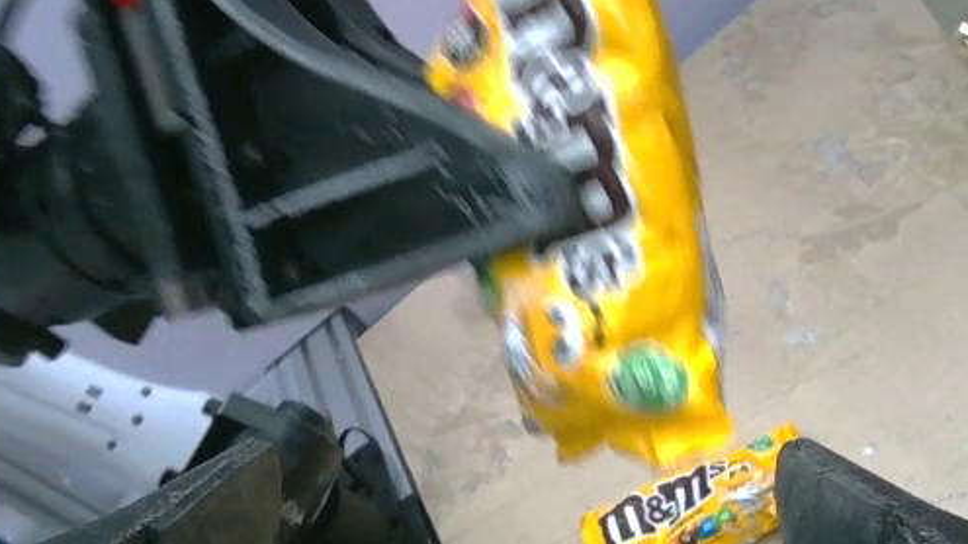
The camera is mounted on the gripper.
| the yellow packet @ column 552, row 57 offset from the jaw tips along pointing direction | 7.8 centimetres |
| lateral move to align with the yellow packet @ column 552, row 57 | right: 0.5 centimetres |
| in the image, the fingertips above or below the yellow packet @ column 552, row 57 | below |
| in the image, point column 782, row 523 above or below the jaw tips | below |
